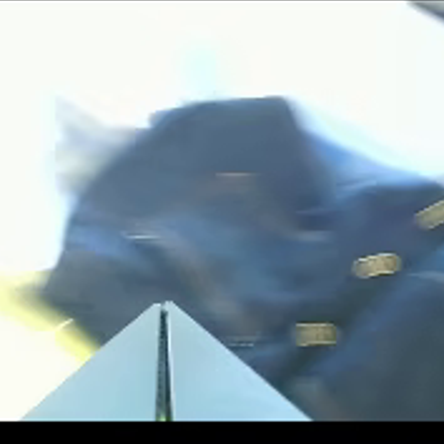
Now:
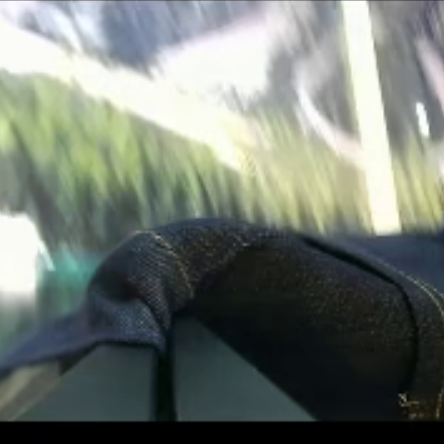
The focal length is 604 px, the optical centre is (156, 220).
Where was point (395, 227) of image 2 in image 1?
[222, 91]
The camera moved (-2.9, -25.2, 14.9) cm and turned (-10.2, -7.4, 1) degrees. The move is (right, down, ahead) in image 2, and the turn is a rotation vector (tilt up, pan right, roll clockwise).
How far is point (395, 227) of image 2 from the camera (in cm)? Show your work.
Match in image 1: (222, 91)
Lens distortion: small
Corrected for the turn = (222, 91) rotated by (10.2, 7.4, -1) degrees = (305, -34)
Disparity in y = -34 - 227 = -261 px
Pixels from centre = -34 - 220 = -254 px
Depth = (focal length * move down - pixels from centre * move ahead) / disparity = (604 * (-25.2) - (-254) * 14.9) / (-261) = (-15220.8 - (-3784.6)) / (-261) = -11436.2 / (-261) = 43.8 cm
